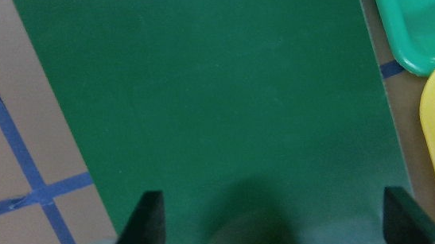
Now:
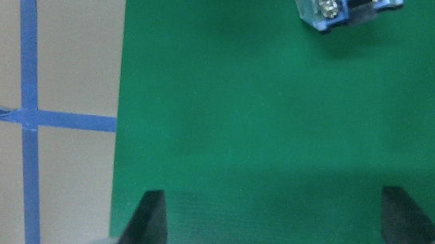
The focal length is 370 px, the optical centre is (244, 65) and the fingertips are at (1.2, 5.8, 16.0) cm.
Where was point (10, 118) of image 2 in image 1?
[28, 202]
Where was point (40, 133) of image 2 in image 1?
[57, 202]
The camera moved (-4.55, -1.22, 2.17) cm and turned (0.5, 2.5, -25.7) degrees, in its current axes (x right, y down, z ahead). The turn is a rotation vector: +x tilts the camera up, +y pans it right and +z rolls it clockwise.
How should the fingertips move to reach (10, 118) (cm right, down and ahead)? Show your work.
In image 1: (28, 202)
Lens distortion: small
Corrected for the turn = (28, 202) rotated by (-0.5, -2.5, 25.7) degrees = (-35, 95)
Disparity in x = -35 - 10 = -45 px
Pixels from centre = -35 - 244 = -279 px
Depth = (focal length * move right - pixels from centre * move ahead) / disparity = (370 * (-4.55) - (-279) * 2.17) / (-45) = (-1683.5 - (-605.43)) / (-45) = -1078.07 / (-45) = 24.0 cm
Right of the camera = (x - centre x) * depth / focal length = (10 - 244) * 24.0 / 370 = -15.2 cm
Down from the camera = (y - centre y) * depth / focal length = (118 - 65) * 24.0 / 370 = 3.4 cm
Offset = (right, down, depth) - fingertips = (-15.2, 3.4, 24.0) - (1.2, 5.8, 16.0) = (-16.4, -2.4, 8.0) cm
Between the fingers? no
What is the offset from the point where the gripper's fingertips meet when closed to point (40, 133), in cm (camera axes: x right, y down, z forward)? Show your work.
In image 1: (57, 202)
Lens distortion: small
Corrected for the turn = (57, 202) rotated by (-0.5, -2.5, 25.7) degrees = (-7, 108)
Disparity in x = -7 - 40 = -47 px
Pixels from centre = -7 - 244 = -251 px
Depth = (focal length * move right - pixels from centre * move ahead) / disparity = (370 * (-4.55) - (-251) * 2.17) / (-47) = (-1683.5 - (-544.67)) / (-47) = -1138.83 / (-47) = 24.2 cm
Right of the camera = (x - centre x) * depth / focal length = (40 - 244) * 24.2 / 370 = -13.3 cm
Down from the camera = (y - centre y) * depth / focal length = (133 - 65) * 24.2 / 370 = 4.4 cm
Offset = (right, down, depth) - fingertips = (-13.3, 4.4, 24.2) - (1.2, 5.8, 16.0) = (-14.5, -1.4, 8.2) cm
Between the fingers? no
